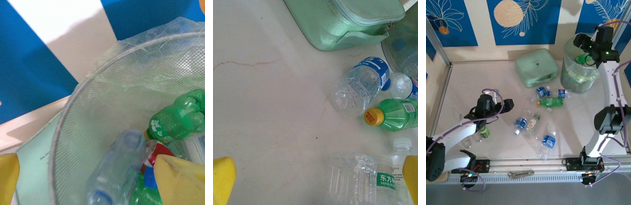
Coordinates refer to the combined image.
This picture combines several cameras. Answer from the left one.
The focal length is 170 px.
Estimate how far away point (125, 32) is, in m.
0.32
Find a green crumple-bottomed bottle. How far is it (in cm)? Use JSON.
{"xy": [184, 121], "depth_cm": 24.3}
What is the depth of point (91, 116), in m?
0.24
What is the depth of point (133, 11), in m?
0.29
